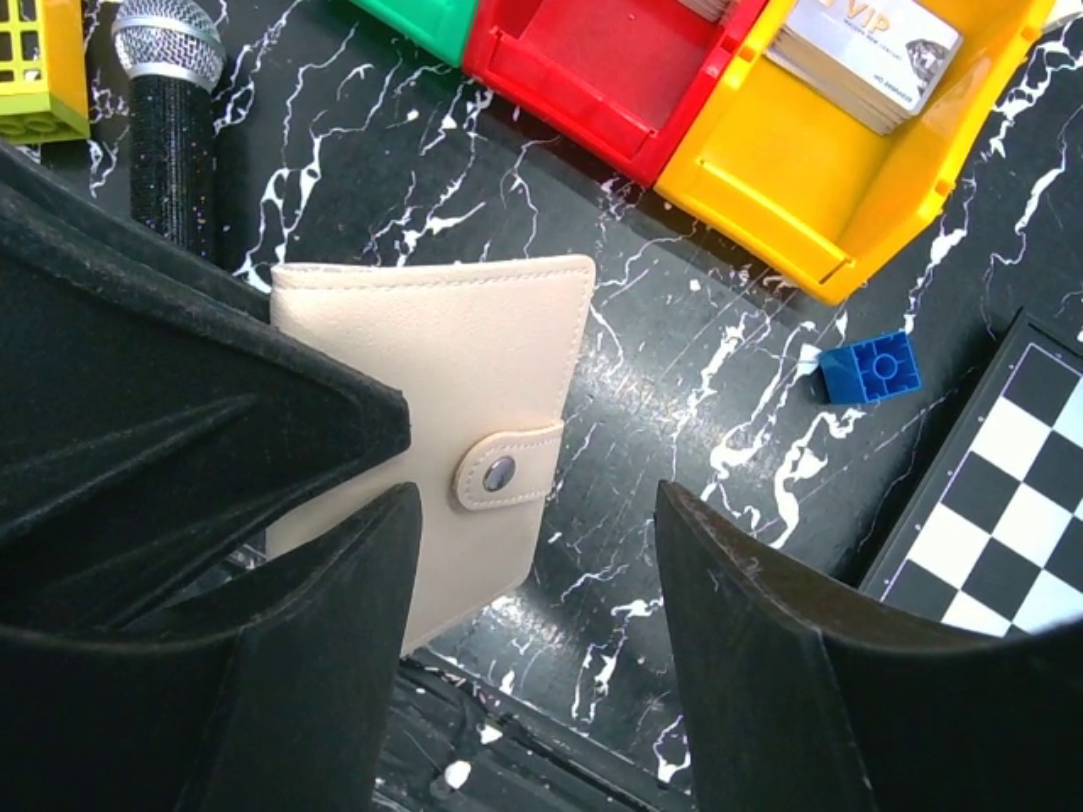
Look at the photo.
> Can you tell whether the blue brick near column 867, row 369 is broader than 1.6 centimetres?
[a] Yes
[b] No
[a]
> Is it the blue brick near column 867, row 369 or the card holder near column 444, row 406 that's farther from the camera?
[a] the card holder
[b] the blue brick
[b]
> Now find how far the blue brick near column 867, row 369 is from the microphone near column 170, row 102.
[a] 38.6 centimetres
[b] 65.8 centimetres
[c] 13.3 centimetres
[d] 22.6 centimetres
[a]
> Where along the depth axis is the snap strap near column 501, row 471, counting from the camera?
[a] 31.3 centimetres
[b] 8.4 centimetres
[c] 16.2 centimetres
[c]
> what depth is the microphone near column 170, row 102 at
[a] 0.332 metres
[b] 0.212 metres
[a]
